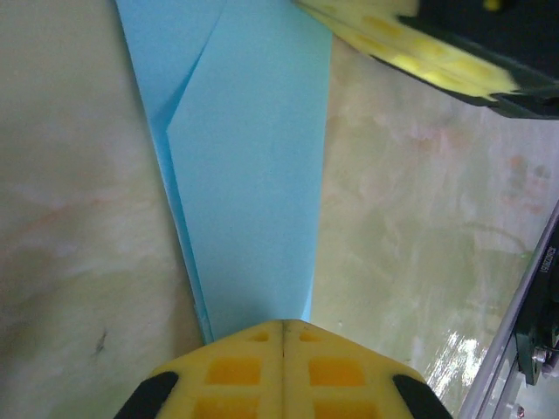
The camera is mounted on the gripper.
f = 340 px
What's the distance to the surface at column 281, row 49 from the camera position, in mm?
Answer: 92 mm or so.
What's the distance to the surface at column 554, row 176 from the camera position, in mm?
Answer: 359 mm or so.
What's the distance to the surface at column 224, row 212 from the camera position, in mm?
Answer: 84 mm or so.
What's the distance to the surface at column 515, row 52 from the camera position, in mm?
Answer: 64 mm or so.
